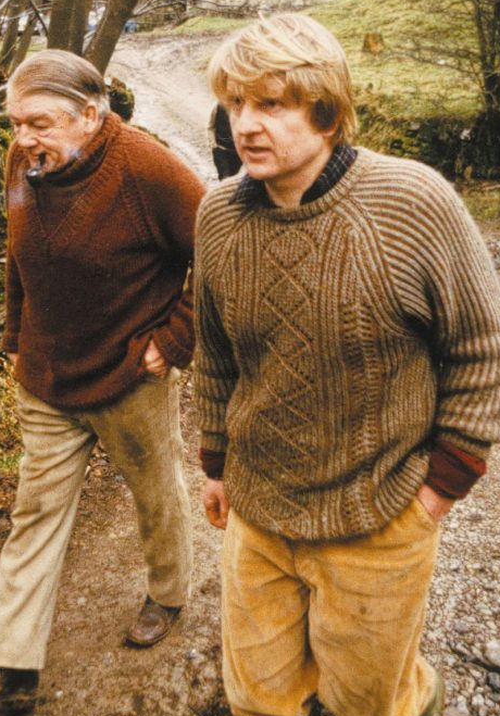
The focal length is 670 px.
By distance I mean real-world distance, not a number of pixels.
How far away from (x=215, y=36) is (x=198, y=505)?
82.2ft

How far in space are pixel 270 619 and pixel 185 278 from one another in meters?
1.23

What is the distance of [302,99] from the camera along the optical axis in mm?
1471

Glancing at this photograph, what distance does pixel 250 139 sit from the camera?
149cm

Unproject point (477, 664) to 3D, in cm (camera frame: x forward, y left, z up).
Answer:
(278, -90, -121)

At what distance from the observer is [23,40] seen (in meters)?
5.51

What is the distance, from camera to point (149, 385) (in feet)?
8.03

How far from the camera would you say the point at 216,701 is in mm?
2597

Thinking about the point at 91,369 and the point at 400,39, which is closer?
the point at 91,369

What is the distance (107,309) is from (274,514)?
96 centimetres

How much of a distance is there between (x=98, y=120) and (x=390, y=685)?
1.94 meters

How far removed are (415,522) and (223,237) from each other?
0.85 meters

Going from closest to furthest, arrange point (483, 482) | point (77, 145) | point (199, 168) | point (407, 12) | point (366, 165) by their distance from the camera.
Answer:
point (366, 165) < point (77, 145) < point (483, 482) < point (199, 168) < point (407, 12)

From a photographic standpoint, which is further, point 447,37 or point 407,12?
point 407,12

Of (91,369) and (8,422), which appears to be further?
(8,422)

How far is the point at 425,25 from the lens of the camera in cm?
1750

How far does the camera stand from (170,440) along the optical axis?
8.59ft

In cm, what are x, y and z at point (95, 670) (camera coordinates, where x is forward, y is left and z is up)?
(272, 62, -124)

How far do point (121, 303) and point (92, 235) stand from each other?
260mm

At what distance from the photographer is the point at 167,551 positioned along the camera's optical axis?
2.76 metres

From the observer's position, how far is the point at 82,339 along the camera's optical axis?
7.66 feet

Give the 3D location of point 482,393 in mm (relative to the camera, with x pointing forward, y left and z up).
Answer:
(1568, -530, -80)

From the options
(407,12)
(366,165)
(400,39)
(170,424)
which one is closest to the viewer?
(366,165)
